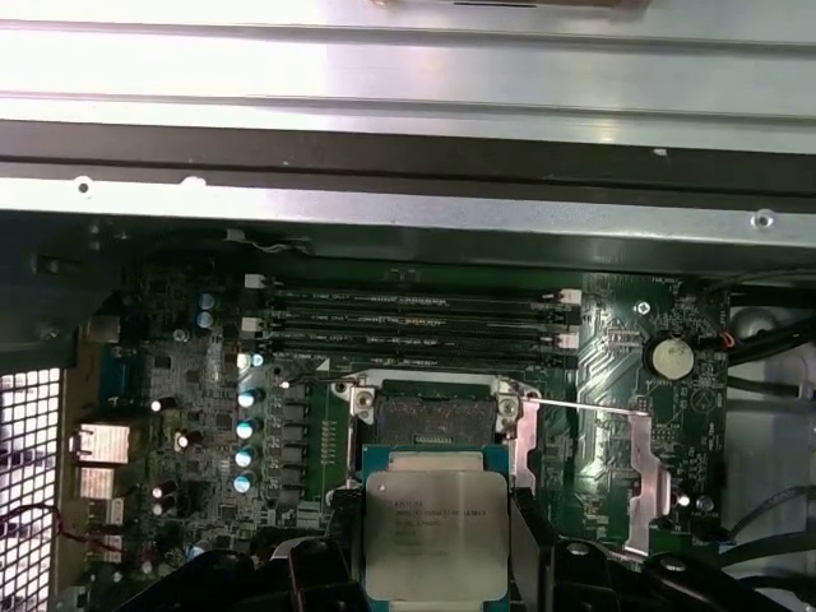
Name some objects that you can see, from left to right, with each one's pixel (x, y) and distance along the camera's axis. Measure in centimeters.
- green computer motherboard: [277, 370]; 25.1 cm
- black cable: [749, 277]; 22.7 cm
- black cable: [765, 344]; 25.4 cm
- black cable: [775, 389]; 26.1 cm
- black cable: [789, 297]; 26.1 cm
- black cable: [793, 542]; 19.5 cm

